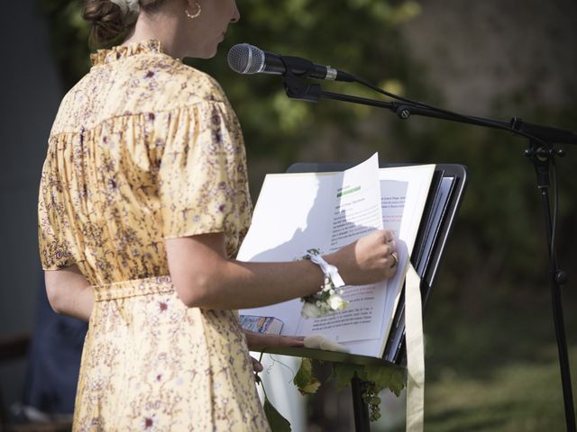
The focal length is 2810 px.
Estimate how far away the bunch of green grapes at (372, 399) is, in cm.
451.4
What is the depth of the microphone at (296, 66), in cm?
440.1
